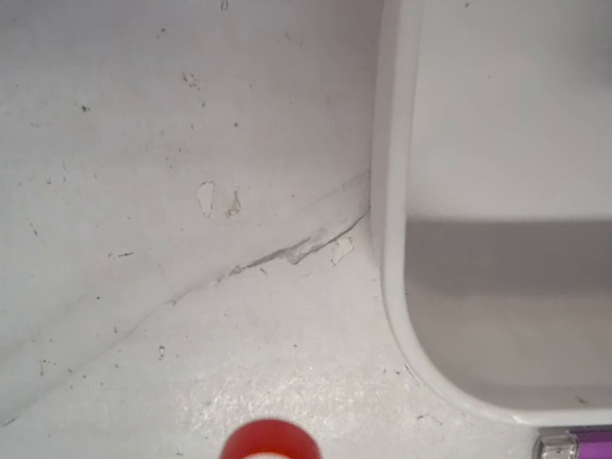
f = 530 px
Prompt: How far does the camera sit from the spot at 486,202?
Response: 21.1 cm.

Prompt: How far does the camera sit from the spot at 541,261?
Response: 21.9 cm.

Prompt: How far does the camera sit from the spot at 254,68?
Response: 19.3 cm.

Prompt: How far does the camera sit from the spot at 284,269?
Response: 20.9 cm.

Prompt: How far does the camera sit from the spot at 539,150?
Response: 20.9 cm.

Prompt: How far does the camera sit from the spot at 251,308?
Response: 21.0 cm.

